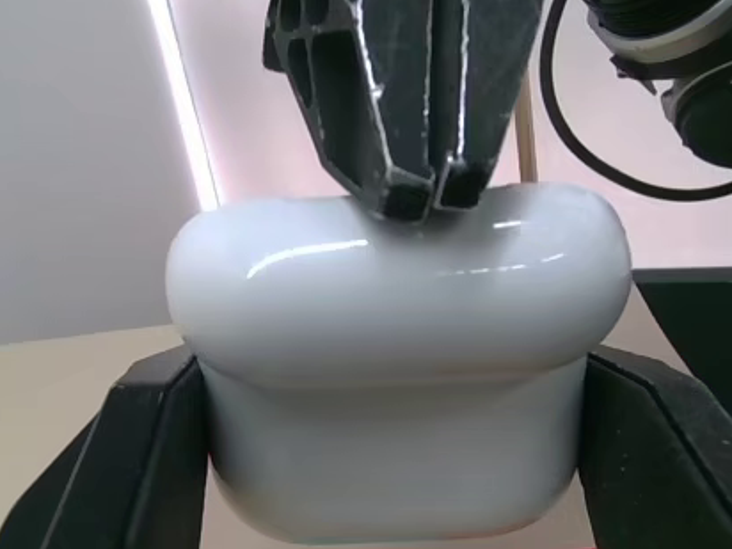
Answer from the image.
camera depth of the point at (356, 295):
0.07 m
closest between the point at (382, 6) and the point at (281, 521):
The point at (382, 6)
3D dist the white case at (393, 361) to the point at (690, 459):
0.03 m
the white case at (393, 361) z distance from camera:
0.08 m
